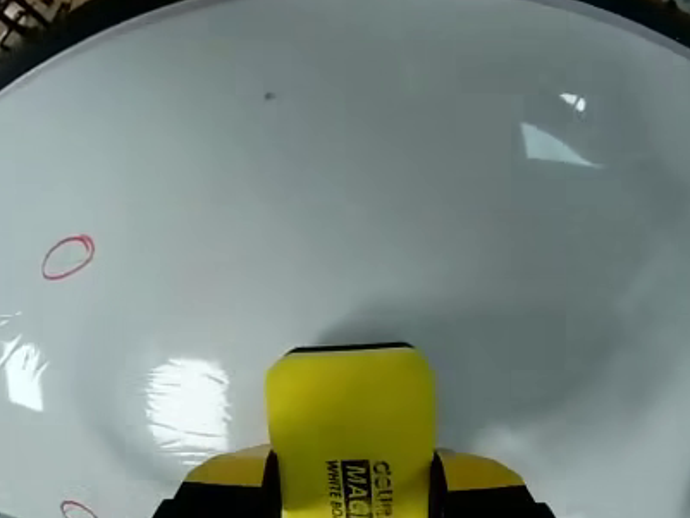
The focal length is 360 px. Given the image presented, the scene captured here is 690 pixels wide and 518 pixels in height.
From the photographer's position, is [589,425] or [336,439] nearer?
[336,439]

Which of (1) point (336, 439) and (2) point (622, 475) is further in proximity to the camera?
(2) point (622, 475)

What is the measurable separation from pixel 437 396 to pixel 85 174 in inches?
8.17

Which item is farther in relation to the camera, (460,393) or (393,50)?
(393,50)

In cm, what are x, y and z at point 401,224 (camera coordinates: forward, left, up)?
(14.2, -2.2, 1.4)

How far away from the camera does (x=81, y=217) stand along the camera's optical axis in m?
0.154

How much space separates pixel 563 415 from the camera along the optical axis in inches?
4.97

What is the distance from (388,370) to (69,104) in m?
0.242

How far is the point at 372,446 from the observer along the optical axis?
0.086 m

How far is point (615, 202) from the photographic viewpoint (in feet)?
0.449

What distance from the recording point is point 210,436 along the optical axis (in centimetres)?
13.6

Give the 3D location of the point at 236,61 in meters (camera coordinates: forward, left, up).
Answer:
(0.158, 0.054, 0.101)

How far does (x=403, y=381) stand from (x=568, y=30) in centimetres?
21.3

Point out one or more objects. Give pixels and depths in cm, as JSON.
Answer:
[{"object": "yellow eraser", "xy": [351, 460], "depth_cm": 8.5}]

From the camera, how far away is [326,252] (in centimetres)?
14.2

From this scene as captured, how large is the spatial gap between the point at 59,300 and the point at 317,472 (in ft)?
0.541

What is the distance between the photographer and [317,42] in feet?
0.512

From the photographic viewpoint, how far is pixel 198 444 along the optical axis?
135 millimetres
